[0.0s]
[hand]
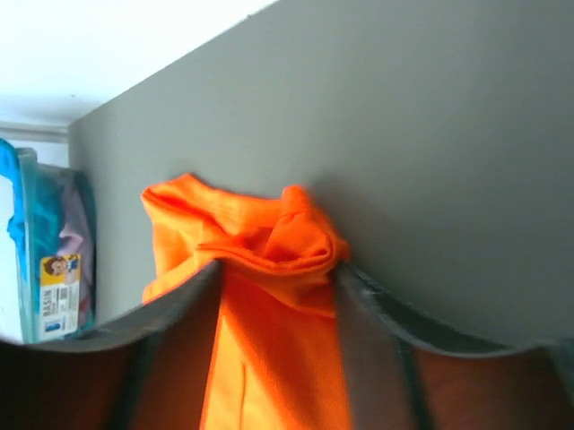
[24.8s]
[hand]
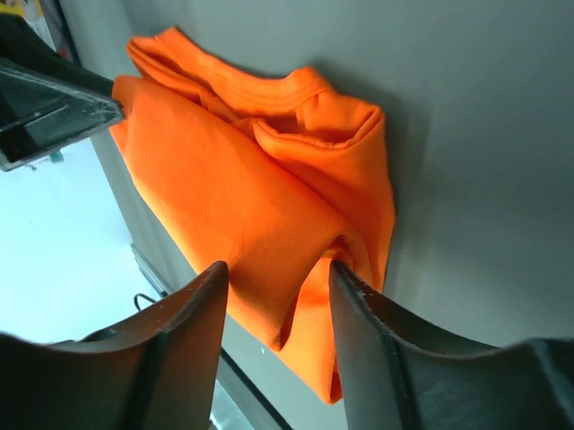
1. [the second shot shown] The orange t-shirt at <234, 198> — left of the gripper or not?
Yep.
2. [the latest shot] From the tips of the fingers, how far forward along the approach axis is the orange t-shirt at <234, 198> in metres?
0.030 meters.
